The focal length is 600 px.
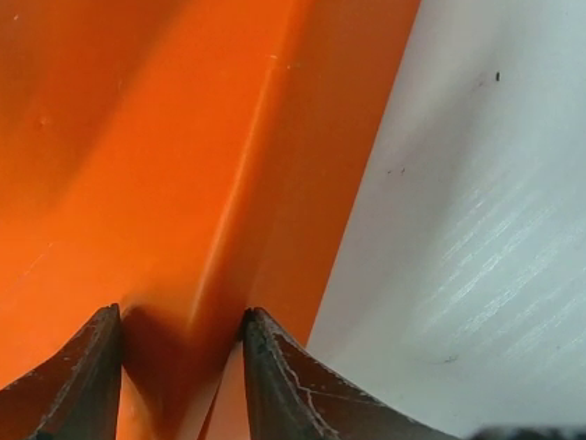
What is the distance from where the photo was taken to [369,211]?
186 millimetres

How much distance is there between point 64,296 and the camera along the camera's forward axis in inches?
5.95

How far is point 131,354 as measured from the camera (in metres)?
0.138

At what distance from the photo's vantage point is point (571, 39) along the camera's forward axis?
167 mm

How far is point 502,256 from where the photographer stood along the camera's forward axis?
0.172 meters

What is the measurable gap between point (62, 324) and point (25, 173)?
4.4 centimetres

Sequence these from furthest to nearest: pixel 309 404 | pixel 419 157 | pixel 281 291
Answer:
pixel 419 157 → pixel 281 291 → pixel 309 404

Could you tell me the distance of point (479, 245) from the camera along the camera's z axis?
0.572 ft

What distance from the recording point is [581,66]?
0.546 ft

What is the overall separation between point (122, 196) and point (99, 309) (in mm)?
29

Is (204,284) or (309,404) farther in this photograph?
(204,284)

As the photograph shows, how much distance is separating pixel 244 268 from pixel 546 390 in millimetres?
89

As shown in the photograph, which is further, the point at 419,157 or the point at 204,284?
the point at 419,157

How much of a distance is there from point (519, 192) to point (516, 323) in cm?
3.5

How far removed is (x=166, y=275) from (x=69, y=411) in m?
0.060

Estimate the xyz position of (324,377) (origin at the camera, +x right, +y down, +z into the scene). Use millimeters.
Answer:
(5, 26, 98)

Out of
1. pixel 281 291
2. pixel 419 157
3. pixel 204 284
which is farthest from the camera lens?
pixel 419 157

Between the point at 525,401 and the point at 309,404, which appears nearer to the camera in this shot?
the point at 309,404

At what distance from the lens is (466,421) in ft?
0.572

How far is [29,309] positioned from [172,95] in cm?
7.2

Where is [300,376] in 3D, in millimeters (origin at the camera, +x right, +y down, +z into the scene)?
(1, 25, 98)

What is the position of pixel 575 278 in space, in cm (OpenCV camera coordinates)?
(7.0, 1.5, 16.5)

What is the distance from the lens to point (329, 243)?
181 millimetres
